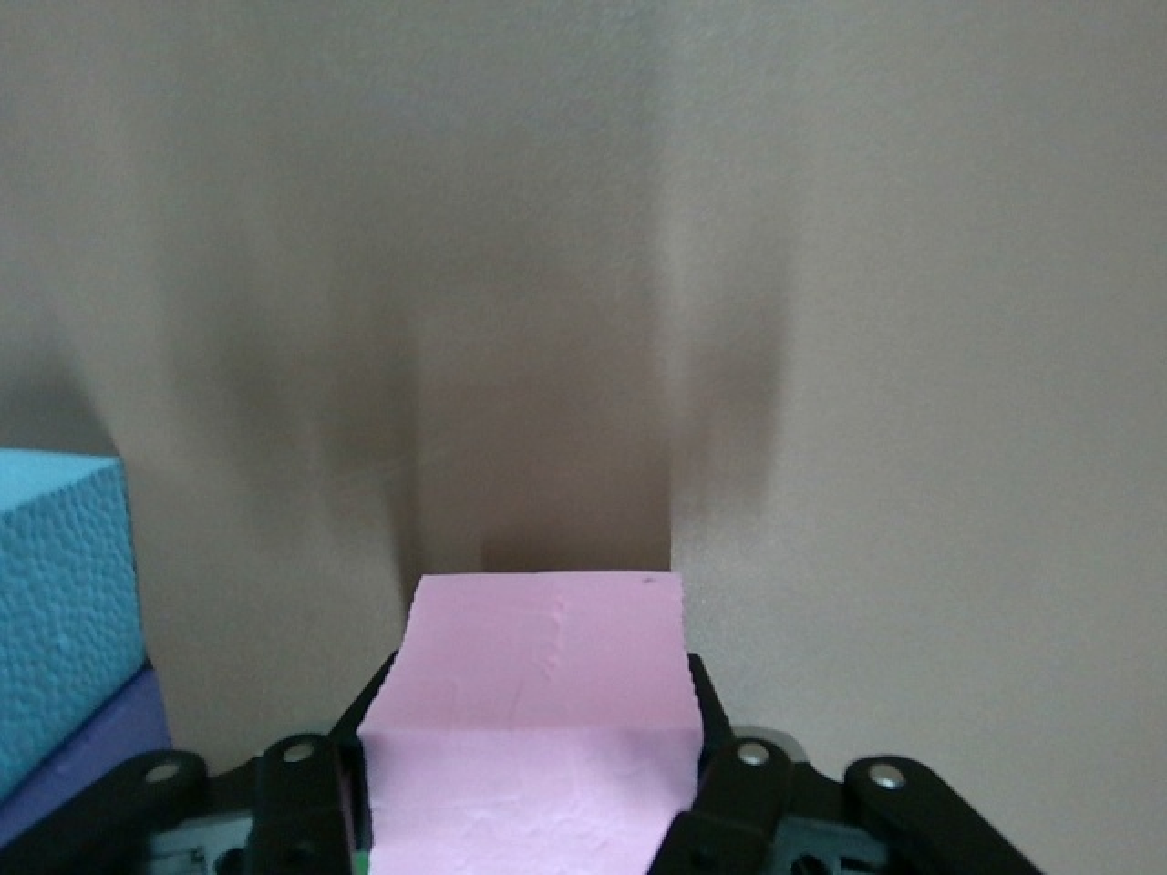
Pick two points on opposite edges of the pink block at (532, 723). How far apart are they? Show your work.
Real size ≈ 5.8 cm
Edges: (363, 723), (699, 723)
Size in pixels = 699 - 363 = 336 px
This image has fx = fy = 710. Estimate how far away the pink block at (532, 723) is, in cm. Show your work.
Depth = focal length × real size / size in pixels = 710 × 5.8 / 336 = 12.3 cm
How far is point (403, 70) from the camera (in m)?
0.149
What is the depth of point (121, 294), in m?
0.162
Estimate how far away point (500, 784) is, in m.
0.122
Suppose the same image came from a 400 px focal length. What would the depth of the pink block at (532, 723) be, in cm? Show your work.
Depth = focal length × real size / size in pixels = 400 × 5.8 / 336 = 6.9 cm
